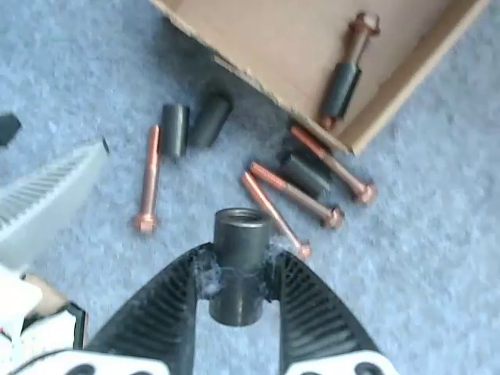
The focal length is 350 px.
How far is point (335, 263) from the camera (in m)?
0.256
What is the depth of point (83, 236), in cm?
25.6
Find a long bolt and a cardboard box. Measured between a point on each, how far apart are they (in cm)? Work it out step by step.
Long bolt: pixel (301, 246), depth ≈ 25.1 cm
Cardboard box: pixel (282, 44), depth ≈ 23.4 cm
Difference across the image ≈ 13.8 cm
Depth difference = 25.1 − 23.4 = 1.7 cm
Distance = √(difference across the image² + depth difference²) = √(13.8² + 1.7²) = 13.9 cm
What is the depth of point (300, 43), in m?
0.234
